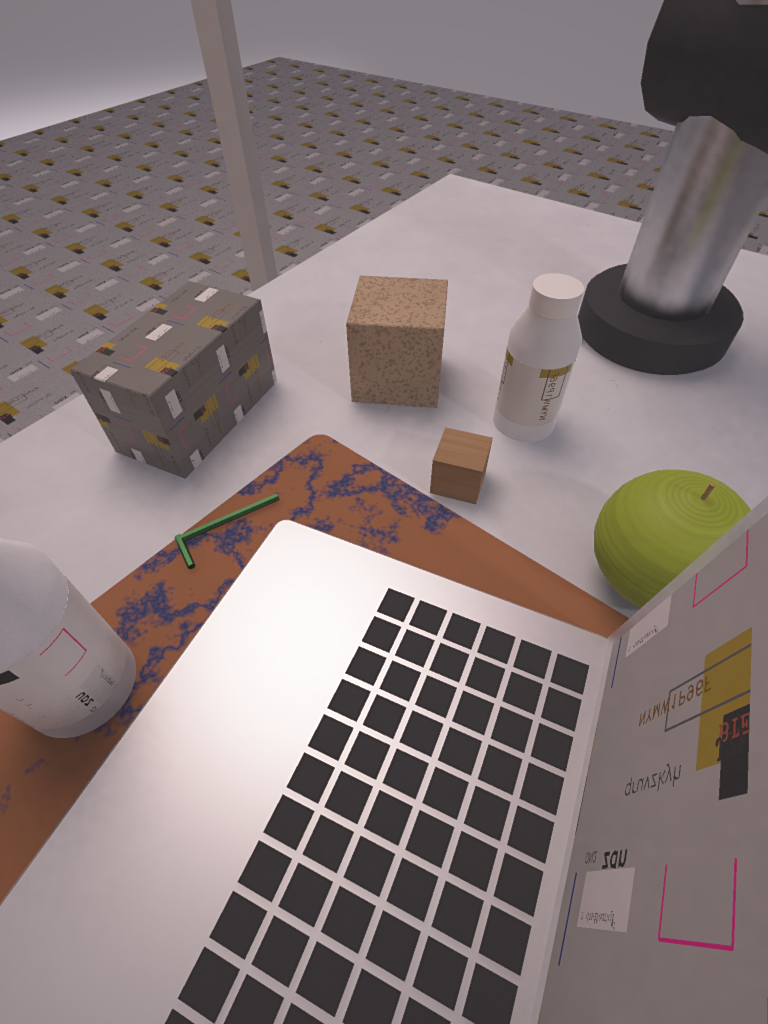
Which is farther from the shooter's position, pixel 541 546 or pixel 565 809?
pixel 541 546

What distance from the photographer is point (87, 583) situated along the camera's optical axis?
31.8cm

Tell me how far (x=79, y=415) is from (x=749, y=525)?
17.12 inches

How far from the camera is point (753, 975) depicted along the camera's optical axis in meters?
0.107

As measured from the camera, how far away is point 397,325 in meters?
0.363

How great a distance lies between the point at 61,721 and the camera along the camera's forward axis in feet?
0.809

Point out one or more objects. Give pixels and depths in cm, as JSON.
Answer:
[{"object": "hex key", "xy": [216, 524], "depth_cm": 34.0}, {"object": "bottle", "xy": [539, 359], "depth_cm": 33.6}]

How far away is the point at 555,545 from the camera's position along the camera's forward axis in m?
0.333

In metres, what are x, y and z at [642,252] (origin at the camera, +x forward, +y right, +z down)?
(0.410, 0.199, -0.199)

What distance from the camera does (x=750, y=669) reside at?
0.492 feet

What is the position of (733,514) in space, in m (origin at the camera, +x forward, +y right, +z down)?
(0.256, 0.167, 0.001)

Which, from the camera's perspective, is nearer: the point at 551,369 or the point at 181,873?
the point at 181,873

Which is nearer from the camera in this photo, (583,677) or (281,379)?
(583,677)

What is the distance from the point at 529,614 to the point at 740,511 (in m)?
0.113

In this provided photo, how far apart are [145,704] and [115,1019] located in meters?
0.114

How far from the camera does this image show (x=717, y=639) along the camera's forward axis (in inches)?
6.84

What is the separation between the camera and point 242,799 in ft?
0.767

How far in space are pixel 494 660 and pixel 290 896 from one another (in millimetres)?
135
